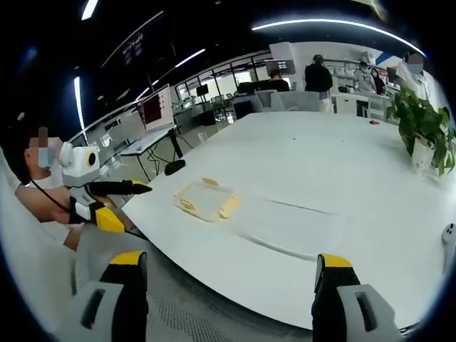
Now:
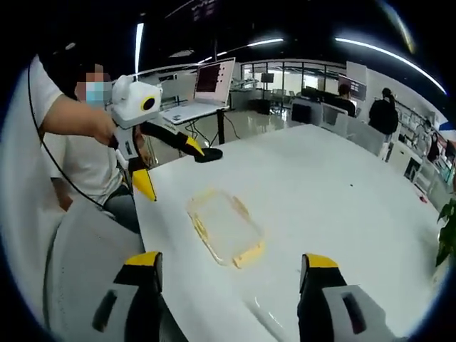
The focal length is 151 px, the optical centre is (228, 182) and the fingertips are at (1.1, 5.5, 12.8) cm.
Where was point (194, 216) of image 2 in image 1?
[181, 201]
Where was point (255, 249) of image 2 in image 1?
[232, 200]
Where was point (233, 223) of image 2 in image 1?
[210, 195]
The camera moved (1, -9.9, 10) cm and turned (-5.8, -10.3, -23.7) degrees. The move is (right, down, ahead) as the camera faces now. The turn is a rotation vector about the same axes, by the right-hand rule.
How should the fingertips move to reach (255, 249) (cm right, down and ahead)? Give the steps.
In image 1: (232, 200)
Lens distortion: too large to triangulate
Estimated depth ≈ 25.6 cm
Right of the camera ≈ 5.0 cm
Down from the camera ≈ 12.4 cm
Offset = (right, down, depth) - fingertips = (5.0, 12.4, 25.6) - (1.1, 5.5, 12.8) = (3.9, 6.9, 12.8) cm
Between the fingers? no
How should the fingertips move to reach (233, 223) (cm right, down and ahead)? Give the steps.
In image 1: (210, 195)
Lens distortion: small
With the camera's turn undone = (210, 195) rotated by (5.8, 10.3, 23.7) degrees = (236, 177)
Disparity in y = 177 - 223 = -46 px
Pixels from centre = 177 - 182 = -5 px
Depth = (focal length × move down - pixels from centre × move ahead) / disparity = (151 × (-9.9) - (-5) × 10) / (-46) = (-1494.9 - (-50)) / (-46) = -1444.9 / (-46) = 31.4 cm
Right of the camera ≈ 0.9 cm
Down from the camera ≈ 8.8 cm
Offset = (right, down, depth) - fingertips = (0.9, 8.8, 31.4) - (1.1, 5.5, 12.8) = (-0.2, 3.3, 18.6) cm
Between the fingers? no
